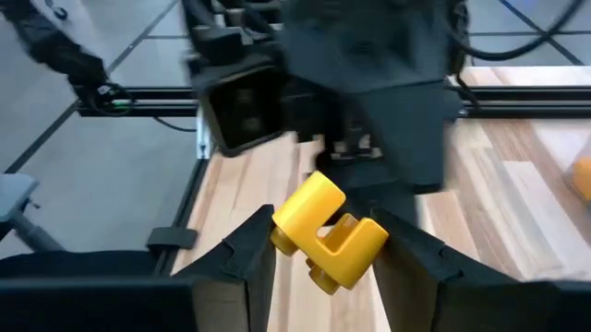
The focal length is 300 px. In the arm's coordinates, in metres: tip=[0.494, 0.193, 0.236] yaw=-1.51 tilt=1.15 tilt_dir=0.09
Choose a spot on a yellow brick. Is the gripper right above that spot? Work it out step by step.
Yellow brick: pixel (327, 238)
Spot straight below the gripper: below the image
Error right in the image ≈ -0.001 m
Error up in the image ≈ -0.017 m (measured in the arm's xy plane; from this camera angle, the point appears above the landing spot)
Image right, in the arm's axes = (cos(yaw), sin(yaw)) = (cos(-1.51), sin(-1.51)) = (0.061, -0.998)
Image up, in the arm's axes = (-sin(yaw), cos(yaw)) = (0.998, 0.061)
Move = error right × image right + error up × image up = -0.001 × (0.061, -0.998) + (-0.017) × (0.998, 0.061) = (-0.017, 0.000) m
Target = tip + move = (0.494, 0.193) + (-0.017, 0.000) = (0.477, 0.193) m
Length of the move = √((-0.017)² + 0.000²) = 0.017 m
Lined up (within 0.02 m)? 0.017 < 0.02, so yes
